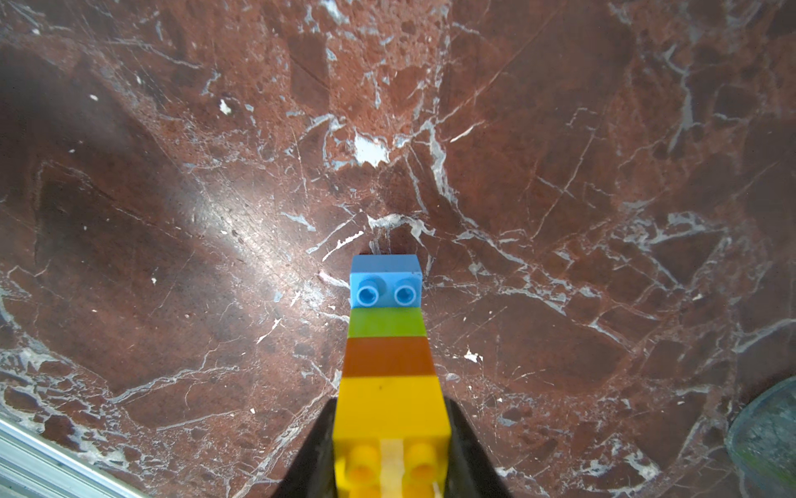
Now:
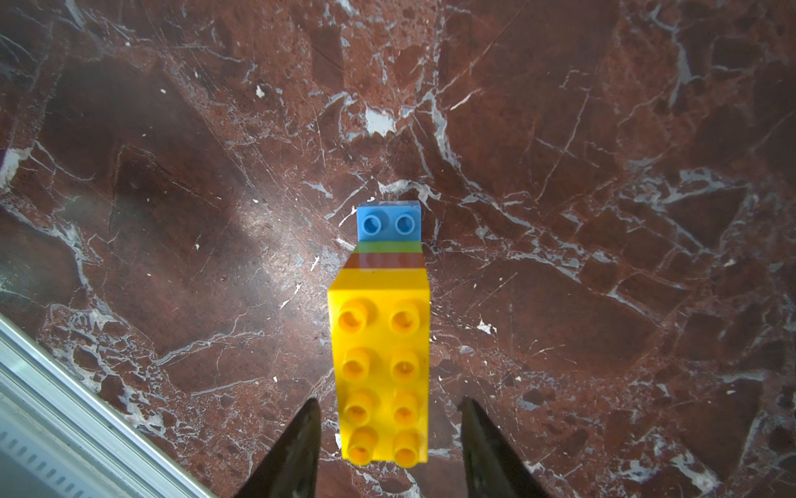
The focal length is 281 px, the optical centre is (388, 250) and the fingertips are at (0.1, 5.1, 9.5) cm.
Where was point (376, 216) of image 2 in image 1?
[373, 285]
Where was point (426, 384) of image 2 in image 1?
out of view
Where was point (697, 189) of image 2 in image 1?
[681, 231]
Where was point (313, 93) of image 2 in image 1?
[292, 113]
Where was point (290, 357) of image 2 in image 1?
[268, 390]
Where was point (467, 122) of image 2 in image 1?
[467, 156]
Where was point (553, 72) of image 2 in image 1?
[561, 108]
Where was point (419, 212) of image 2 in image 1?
[418, 273]
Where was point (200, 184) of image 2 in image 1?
[153, 212]
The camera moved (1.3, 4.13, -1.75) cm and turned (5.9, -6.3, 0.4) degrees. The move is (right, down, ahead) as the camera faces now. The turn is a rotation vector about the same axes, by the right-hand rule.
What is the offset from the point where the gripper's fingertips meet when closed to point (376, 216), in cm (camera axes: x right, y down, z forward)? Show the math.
In image 1: (373, 285)
Lens distortion: small
Corrected for the turn = (373, 285) rotated by (-5.9, 6.3, -0.4) degrees = (404, 315)
Shift in y = 315 - 216 = 99 px
Pixels from centre = 315 - 250 = 65 px
Depth = (focal length * move down - pixels from centre * move ahead) / shift = (281 * 4.13 - 65 * (-1.75)) / 99 = (1160.53 - (-113.75)) / 99 = 1274.28 / 99 = 12.9 cm
Right of the camera = (x - centre x) * depth / focal length = (376 - 388) * 12.9 / 281 = -0.6 cm
Down from the camera = (y - centre y) * depth / focal length = (216 - 250) * 12.9 / 281 = -1.6 cm
From the fingertips = (right, down, depth) - fingertips = (-0.6, -1.6, 12.9) - (0.1, 5.1, 9.5) = (-0.7, -6.7, 3.4) cm
Is that point where the fingertips would close? no
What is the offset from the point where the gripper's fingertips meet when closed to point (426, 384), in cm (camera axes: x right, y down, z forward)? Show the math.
In image 1: out of view, so can't triangulate
Estimated depth ≈ 9.2 cm
Right of the camera ≈ 1.2 cm
Down from the camera ≈ 4.1 cm
From the fingertips = (right, down, depth) - fingertips = (1.2, 4.1, 9.2) - (0.1, 5.1, 9.5) = (1.1, -1.0, -0.3) cm
Is that point where the fingertips would close? maybe
